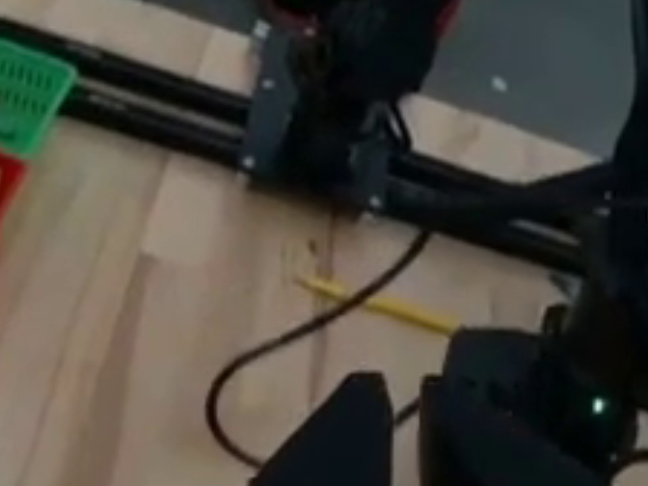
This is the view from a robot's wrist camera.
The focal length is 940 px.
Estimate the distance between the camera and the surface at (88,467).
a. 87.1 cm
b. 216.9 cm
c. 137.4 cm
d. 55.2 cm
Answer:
d. 55.2 cm
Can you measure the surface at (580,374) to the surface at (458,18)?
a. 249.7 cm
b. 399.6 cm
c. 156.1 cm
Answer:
a. 249.7 cm
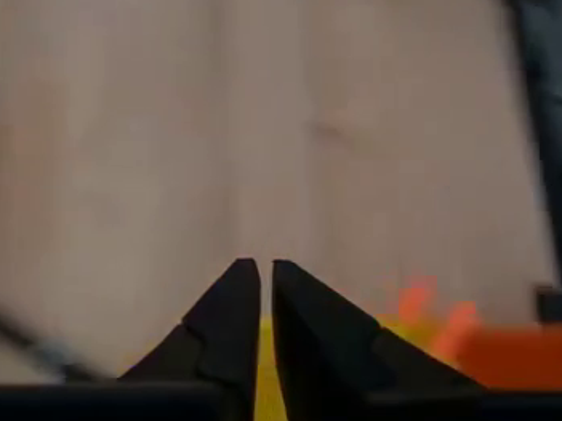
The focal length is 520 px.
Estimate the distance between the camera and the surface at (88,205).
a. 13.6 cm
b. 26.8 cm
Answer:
b. 26.8 cm
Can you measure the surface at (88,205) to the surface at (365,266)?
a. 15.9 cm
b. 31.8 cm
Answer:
a. 15.9 cm
